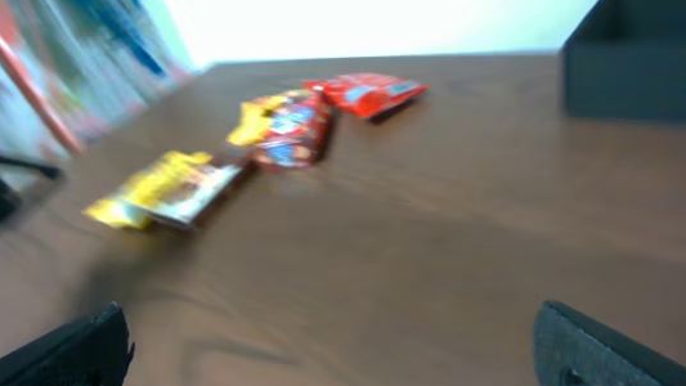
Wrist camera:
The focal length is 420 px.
point (510, 330) depth: 28.5 centimetres.
depth to point (202, 233): 47.9 centimetres.
closest to lens, point (466, 27) or point (184, 58): Point (466, 27).
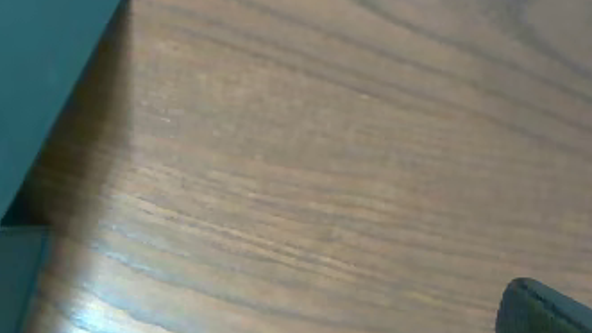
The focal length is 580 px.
point (160, 6) depth: 36.4 centimetres.
depth to point (367, 13): 37.3 centimetres.
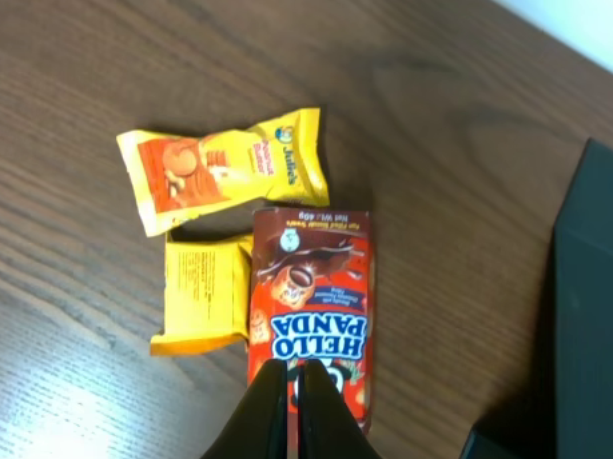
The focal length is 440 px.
point (586, 430) depth: 25.9 centimetres.
depth to point (258, 247): 26.6 centimetres.
